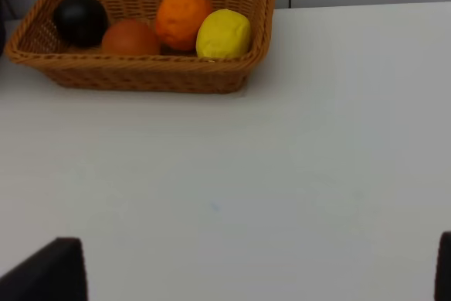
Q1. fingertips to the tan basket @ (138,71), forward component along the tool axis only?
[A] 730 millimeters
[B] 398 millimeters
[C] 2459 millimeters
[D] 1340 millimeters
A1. [B]

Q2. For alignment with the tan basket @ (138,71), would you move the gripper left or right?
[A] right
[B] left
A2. [B]

